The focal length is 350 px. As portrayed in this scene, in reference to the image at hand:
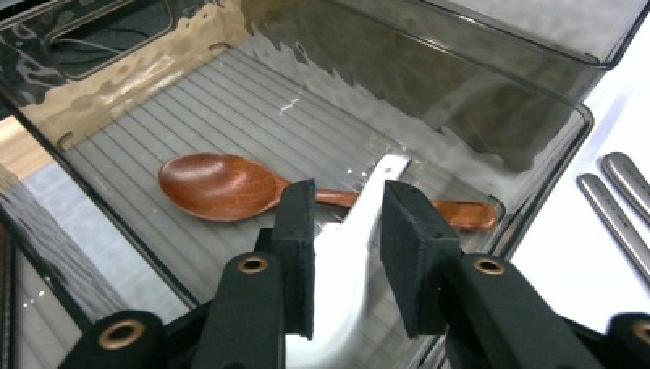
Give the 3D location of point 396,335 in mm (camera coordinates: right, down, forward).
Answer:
(34, 72, 166)

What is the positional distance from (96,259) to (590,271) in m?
0.26

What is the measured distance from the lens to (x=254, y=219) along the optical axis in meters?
0.20

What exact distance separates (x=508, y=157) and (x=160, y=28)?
0.801ft

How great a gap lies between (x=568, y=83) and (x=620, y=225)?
9.1cm

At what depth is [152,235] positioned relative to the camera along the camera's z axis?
19.5 cm

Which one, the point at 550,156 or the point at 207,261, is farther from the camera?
the point at 207,261

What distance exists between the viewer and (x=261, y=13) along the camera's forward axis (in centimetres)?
24.6

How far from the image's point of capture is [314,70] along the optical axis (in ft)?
0.81

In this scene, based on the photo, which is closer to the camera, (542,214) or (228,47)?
(542,214)

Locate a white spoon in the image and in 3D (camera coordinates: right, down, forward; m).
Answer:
[356,229], at (0.013, 0.018, 0.146)

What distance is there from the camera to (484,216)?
187 millimetres

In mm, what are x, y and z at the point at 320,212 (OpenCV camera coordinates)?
(-2, 16, 199)

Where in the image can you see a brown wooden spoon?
(219,183)

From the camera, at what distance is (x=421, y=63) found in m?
0.19

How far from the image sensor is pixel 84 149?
0.23 metres

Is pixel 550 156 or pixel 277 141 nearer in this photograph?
pixel 550 156

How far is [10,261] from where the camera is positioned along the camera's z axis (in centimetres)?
18.2

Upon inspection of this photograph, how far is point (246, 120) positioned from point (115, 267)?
12.1cm
